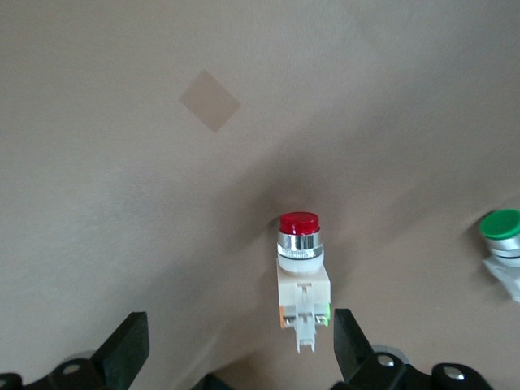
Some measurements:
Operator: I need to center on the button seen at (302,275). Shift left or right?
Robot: right
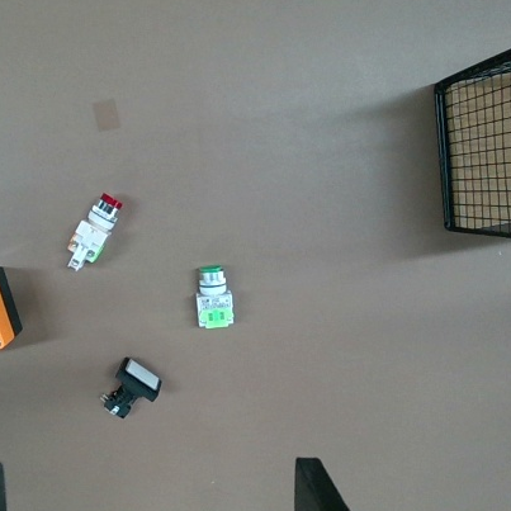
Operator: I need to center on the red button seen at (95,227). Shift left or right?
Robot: left
